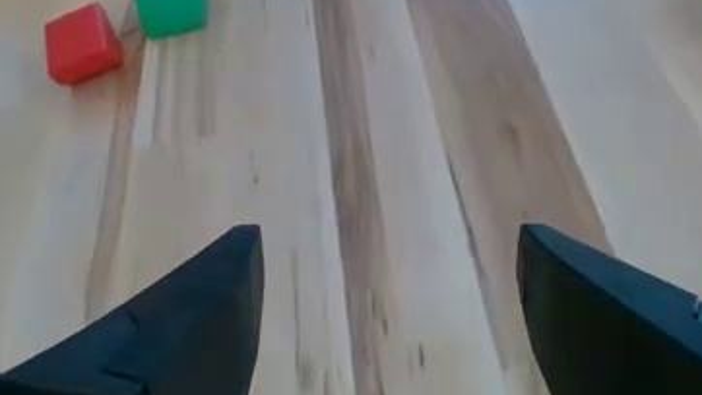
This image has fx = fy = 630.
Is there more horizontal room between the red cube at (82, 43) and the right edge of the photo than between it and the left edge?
yes
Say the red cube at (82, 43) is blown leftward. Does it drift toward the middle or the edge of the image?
the edge
